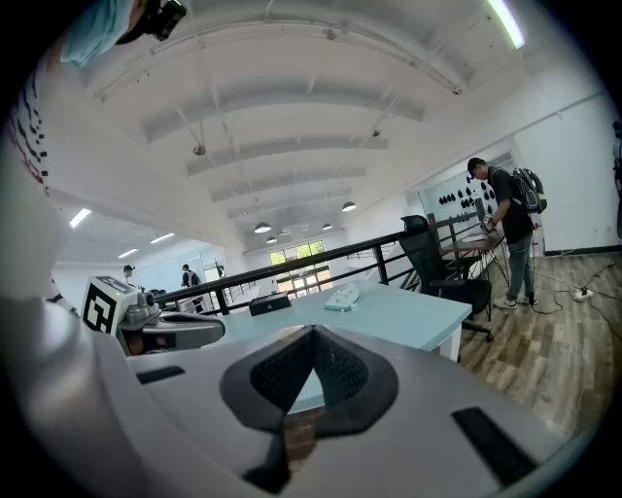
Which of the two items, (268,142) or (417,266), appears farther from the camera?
(268,142)

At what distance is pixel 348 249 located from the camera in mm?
1226

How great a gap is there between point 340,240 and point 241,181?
5228 millimetres

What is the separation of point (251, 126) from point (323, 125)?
1711 millimetres

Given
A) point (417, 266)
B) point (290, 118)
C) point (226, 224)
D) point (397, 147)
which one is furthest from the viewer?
point (226, 224)

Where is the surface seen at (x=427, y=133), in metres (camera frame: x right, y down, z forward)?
(2.972, -3.090, 2.609)

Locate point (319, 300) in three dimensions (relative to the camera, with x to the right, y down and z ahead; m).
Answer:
(0.038, 0.288, 0.862)

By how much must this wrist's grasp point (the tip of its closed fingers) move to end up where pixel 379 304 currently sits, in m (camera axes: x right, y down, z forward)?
(0.292, 0.172, 0.472)

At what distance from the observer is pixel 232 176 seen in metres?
3.743

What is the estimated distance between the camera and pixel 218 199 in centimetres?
428.2

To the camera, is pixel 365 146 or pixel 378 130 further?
pixel 365 146

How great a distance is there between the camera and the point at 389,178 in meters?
4.439

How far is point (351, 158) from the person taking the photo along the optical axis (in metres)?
4.297

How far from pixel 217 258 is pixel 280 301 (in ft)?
17.477

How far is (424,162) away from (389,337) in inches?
187.77

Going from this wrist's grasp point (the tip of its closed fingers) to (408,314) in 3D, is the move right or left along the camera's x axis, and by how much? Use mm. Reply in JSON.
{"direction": "right", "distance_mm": 337}

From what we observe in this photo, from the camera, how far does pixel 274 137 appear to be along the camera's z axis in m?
3.067

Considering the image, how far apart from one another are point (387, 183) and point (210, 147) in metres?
5.406

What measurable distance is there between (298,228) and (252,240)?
7.545 ft

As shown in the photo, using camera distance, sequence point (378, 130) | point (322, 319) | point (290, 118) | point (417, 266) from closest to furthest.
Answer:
point (322, 319) → point (417, 266) → point (378, 130) → point (290, 118)

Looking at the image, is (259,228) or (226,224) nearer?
(259,228)

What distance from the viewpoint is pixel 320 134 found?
3.248m

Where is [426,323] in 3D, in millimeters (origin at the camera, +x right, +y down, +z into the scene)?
(338, 213, 350)

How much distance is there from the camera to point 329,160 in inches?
168.74

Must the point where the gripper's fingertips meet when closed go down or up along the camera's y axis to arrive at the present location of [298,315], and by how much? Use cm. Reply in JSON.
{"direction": "down", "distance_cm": 26.1}

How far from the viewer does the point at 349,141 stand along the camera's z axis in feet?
11.787

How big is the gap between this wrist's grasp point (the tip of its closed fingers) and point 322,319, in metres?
0.540
